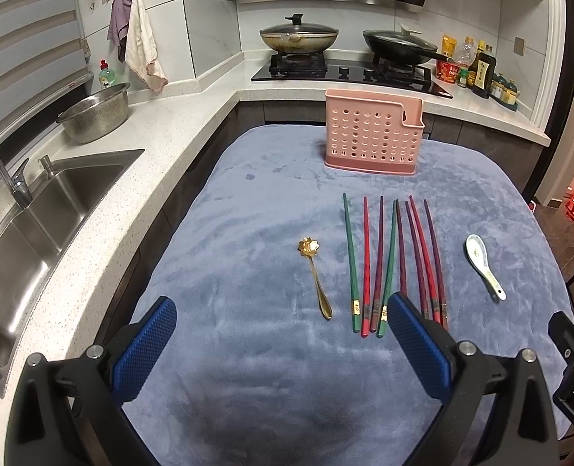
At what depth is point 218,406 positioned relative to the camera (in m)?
0.221

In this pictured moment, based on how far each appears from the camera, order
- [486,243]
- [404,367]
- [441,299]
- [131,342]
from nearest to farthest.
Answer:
[131,342], [404,367], [441,299], [486,243]

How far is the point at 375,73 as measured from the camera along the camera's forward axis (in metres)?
0.868

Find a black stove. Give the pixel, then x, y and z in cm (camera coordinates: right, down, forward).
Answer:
(345, 70), at (22.0, -58.6, 78.1)

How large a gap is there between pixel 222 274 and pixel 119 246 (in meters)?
0.161

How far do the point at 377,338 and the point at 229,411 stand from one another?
18.3 cm

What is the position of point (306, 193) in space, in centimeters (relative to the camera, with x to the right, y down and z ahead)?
(3.4, -6.9, 44.2)

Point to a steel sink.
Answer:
[29,220]

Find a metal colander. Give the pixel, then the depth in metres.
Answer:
(96, 115), 0.533 metres

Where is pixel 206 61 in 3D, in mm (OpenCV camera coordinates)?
(-296, -635, 767)

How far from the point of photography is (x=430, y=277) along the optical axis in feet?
1.014

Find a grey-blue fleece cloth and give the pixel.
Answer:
[262, 199]

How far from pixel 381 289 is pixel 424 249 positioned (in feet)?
0.326

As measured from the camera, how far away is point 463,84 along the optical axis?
2.934 feet

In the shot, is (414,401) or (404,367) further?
(404,367)

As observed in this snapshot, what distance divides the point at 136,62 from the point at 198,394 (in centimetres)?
93.6

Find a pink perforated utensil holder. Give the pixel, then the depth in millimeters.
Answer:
(372,132), 424 millimeters

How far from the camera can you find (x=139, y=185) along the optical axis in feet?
1.332

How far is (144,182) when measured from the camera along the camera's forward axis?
16.13 inches

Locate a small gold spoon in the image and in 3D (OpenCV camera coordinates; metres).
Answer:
(315, 277), at (0.037, 0.057, 0.328)

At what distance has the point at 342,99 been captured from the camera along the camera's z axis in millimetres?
397

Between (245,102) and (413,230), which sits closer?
(413,230)

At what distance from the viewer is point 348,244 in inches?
14.18
